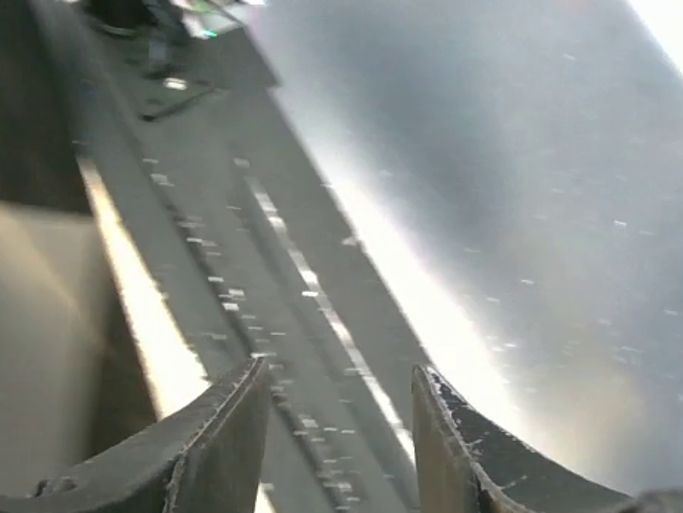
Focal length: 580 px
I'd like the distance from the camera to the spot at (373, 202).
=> It's 454 mm away.
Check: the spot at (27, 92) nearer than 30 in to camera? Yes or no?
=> Yes.
